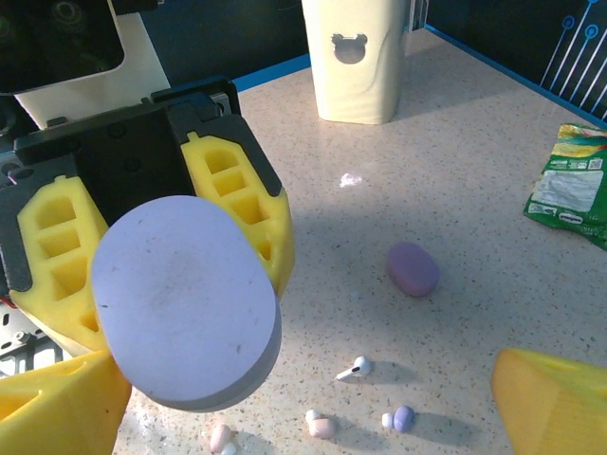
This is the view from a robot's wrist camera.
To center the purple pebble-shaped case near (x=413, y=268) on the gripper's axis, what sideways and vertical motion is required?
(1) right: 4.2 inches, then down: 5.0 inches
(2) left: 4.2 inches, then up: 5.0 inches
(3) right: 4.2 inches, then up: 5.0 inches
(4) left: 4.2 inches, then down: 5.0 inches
1
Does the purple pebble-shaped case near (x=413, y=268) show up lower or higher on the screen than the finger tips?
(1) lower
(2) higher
2
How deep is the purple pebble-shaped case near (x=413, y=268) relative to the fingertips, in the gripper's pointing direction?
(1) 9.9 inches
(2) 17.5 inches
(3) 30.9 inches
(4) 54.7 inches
1
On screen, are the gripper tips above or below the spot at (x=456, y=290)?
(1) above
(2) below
2
